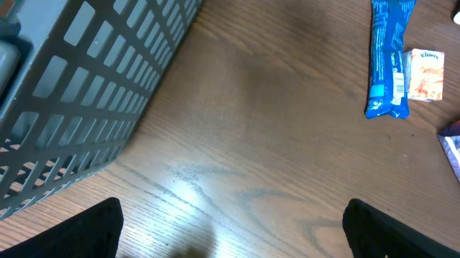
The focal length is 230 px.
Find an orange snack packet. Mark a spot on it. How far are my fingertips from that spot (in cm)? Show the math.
Where the fingertips would meet: pixel (229, 212), depth ≈ 9.5 cm
Orange snack packet: pixel (424, 64), depth ≈ 35.1 cm
Ahead = object depth - fingertip depth = 35.1 - 9.5 = 25.6 cm
Right of the fingertips ≈ 29.4 cm
Down from the fingertips ≈ -13.3 cm
Straight-line distance = sqrt(ahead^2 + right^2 + down^2) = sqrt(25.6^2 + 29.4^2 + (-13.3)^2) = 41.2 cm
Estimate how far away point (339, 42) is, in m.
0.38
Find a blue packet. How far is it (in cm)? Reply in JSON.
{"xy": [392, 11], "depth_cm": 35.7}
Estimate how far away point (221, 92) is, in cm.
36.8
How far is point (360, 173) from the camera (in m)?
0.37
